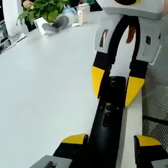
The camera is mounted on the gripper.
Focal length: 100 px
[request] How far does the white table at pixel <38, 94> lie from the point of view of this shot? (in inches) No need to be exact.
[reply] around 8in
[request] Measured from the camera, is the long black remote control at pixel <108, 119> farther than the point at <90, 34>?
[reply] no
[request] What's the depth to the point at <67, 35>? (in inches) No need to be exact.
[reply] around 18in
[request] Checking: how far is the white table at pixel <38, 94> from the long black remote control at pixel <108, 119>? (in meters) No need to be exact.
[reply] around 0.16m
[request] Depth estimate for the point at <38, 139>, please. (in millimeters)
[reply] around 139mm
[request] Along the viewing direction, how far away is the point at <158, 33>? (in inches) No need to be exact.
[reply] around 4in
